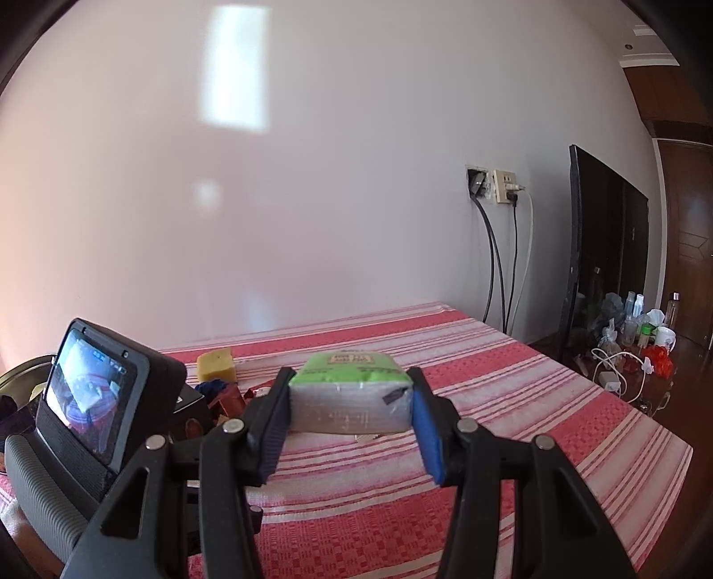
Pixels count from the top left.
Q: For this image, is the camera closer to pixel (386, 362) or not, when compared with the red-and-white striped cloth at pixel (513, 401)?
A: Yes.
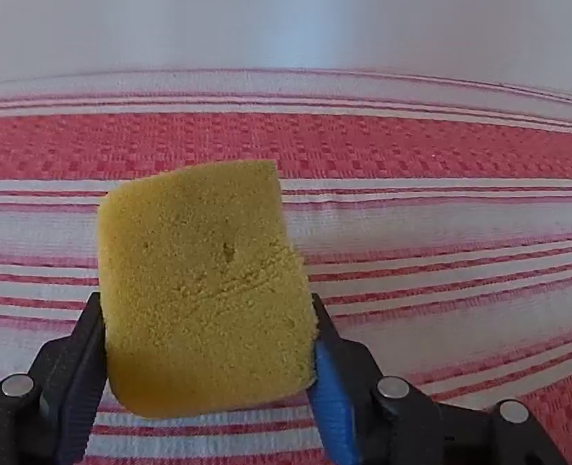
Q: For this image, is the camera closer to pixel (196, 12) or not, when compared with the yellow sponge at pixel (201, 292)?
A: No.
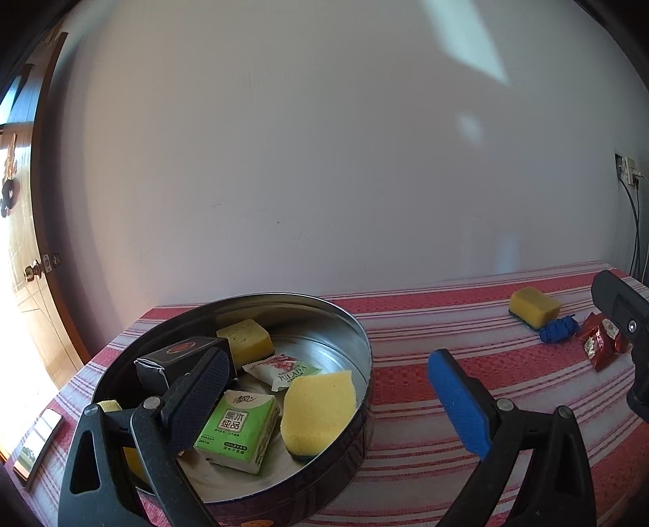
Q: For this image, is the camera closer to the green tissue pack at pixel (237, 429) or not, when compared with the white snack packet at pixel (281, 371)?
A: Yes.
